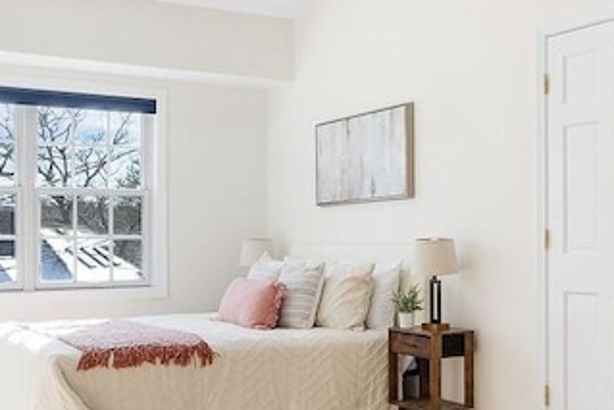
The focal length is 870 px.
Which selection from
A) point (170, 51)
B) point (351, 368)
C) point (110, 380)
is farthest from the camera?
point (170, 51)

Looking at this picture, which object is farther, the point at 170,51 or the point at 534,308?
the point at 170,51

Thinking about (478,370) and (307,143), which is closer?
(478,370)

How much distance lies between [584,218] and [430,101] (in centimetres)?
123

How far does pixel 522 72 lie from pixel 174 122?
2640 mm

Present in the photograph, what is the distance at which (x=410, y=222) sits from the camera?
5087mm

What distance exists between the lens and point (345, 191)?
5.60 meters

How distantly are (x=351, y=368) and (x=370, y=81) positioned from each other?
5.99 feet

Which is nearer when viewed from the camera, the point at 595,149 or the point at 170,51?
the point at 595,149

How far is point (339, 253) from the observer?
18.6 ft

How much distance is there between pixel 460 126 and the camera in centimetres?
476

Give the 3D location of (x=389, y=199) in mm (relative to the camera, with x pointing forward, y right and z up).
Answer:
(5220, 486, 33)

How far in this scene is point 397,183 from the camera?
5154 millimetres

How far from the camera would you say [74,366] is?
378 centimetres

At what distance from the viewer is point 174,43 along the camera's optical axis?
571 centimetres

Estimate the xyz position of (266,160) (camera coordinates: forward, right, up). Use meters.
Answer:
(6.52, -0.31, 0.33)

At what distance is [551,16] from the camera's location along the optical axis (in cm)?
426

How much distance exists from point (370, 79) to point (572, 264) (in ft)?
6.11

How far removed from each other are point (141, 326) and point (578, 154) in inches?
93.2

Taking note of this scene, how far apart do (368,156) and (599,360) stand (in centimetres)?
194

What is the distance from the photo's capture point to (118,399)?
387 centimetres

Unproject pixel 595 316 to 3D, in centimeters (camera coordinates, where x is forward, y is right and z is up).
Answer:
(403, 130, -51)

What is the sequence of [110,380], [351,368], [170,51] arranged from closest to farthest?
[110,380]
[351,368]
[170,51]
